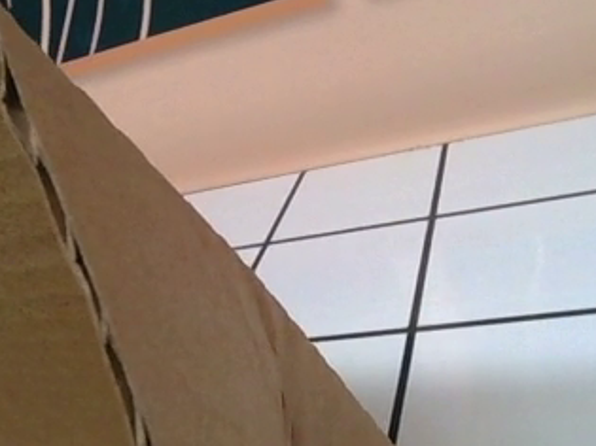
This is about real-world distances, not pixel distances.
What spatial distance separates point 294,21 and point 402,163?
12.7 cm

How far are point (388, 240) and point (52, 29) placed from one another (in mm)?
331

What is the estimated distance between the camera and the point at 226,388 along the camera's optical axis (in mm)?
73

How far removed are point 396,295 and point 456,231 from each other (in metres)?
0.058

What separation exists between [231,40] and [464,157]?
190mm

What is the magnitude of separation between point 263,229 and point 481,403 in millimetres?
219

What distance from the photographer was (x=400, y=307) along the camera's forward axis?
13.65 inches

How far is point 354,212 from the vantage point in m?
0.447

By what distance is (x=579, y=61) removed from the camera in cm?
48.7

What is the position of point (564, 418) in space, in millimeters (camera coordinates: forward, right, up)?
(257, 91, -67)

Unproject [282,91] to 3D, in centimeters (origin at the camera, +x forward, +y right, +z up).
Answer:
(54.8, -1.2, 9.6)

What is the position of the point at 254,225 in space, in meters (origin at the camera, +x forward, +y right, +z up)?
(0.475, -0.028, -0.002)

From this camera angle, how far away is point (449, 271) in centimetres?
36.0

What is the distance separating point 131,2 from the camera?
54.5cm

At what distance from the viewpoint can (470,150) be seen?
1.554 ft

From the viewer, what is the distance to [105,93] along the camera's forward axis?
58.5 cm

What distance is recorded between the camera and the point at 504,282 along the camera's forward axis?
1.111 feet
